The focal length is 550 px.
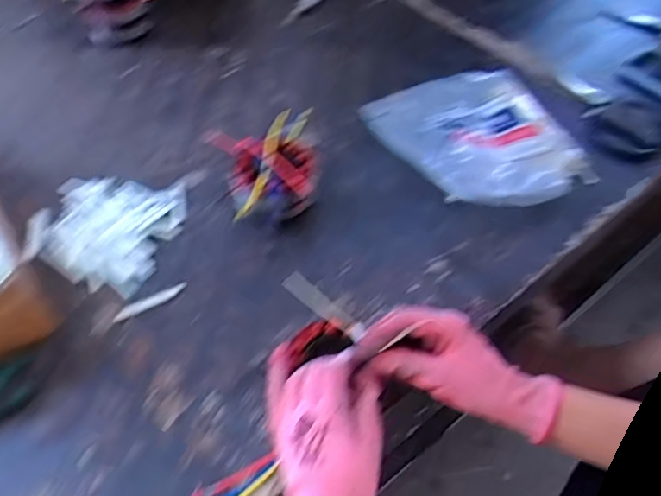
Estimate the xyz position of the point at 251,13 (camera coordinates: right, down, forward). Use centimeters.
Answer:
(-14.8, -43.8, 102.7)

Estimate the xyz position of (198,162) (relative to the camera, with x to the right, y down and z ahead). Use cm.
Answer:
(-16.4, -10.6, 68.4)

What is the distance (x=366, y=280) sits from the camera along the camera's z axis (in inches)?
22.25

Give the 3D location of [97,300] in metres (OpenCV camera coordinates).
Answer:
(-0.235, 0.053, 0.554)

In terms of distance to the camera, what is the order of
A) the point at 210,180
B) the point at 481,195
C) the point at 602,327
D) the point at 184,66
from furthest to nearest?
the point at 602,327 → the point at 184,66 → the point at 210,180 → the point at 481,195

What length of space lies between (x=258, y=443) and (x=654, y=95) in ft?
2.11

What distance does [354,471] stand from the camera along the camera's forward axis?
0.40m

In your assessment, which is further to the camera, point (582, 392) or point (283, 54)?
point (283, 54)

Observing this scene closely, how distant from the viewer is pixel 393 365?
432mm

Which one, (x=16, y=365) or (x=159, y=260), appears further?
(x=159, y=260)

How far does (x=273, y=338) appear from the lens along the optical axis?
533 millimetres

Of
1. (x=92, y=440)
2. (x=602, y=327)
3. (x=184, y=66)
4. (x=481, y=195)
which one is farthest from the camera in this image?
(x=602, y=327)

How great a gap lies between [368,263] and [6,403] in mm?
365

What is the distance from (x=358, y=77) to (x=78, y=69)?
396mm

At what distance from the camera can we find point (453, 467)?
38.16 inches

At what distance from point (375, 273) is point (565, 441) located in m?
0.23

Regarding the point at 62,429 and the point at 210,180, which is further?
the point at 210,180

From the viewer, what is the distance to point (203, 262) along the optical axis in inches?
22.85

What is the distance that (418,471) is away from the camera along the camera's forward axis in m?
0.97

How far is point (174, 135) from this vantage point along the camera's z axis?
2.349ft

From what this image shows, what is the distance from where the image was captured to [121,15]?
2.739 feet

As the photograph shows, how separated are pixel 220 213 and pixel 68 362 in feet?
0.70

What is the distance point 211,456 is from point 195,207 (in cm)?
28.1
